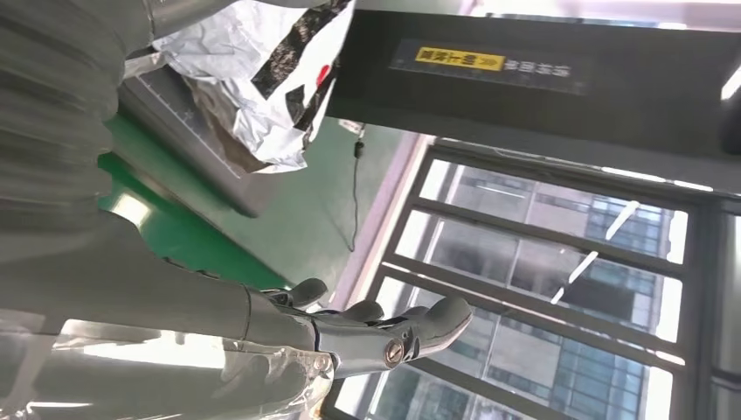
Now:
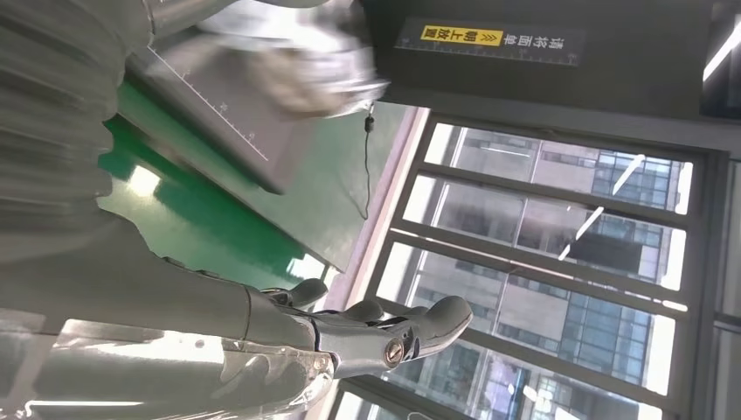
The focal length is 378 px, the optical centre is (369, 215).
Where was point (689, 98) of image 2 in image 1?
[706, 135]
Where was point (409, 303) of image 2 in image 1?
hidden
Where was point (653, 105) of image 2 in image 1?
[667, 140]
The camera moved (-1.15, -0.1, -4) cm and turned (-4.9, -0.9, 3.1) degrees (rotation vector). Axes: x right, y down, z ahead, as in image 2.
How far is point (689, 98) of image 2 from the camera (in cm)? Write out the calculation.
In image 1: (706, 135)
Lens distortion: small
Corrected for the turn = (706, 135) rotated by (4.9, 0.9, -3.1) degrees = (719, 80)
Disparity in x = 719 − 689 = 30 px
Pixels from centre = 719 − 369 = 350 px
Depth = (focal length × move right − pixels from centre × move ahead) ÷ disparity = (378 × (-1.15) − 350 × (-4)) ÷ 30 = (-434.7 − (-1400)) ÷ 30 = 965.3 ÷ 30 = 32.2 cm
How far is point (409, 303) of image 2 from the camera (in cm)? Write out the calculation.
In image 1: hidden, so can't triangulate
Depth by eye ≈ 289.9 cm
